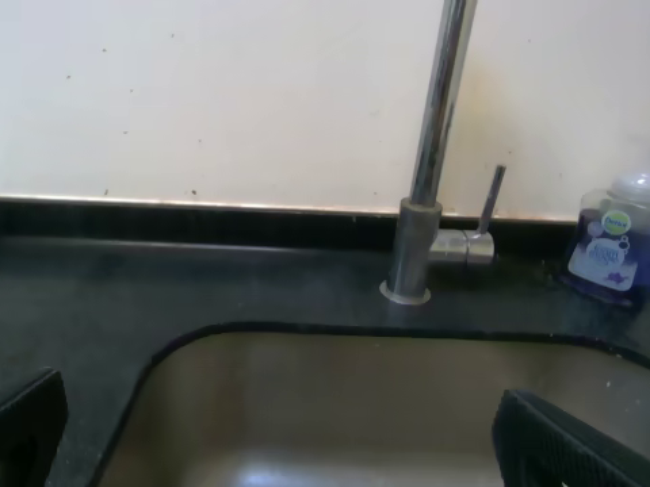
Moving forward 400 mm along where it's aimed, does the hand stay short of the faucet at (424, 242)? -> Nope.
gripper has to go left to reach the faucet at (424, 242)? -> Nope.
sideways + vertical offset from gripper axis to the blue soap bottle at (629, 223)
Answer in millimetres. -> right: 318; down: 100
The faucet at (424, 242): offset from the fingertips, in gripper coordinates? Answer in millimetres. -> right: 122; down: 107; forward: 275
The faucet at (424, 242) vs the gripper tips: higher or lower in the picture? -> Higher.
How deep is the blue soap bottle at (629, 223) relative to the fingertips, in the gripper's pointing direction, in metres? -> 0.302
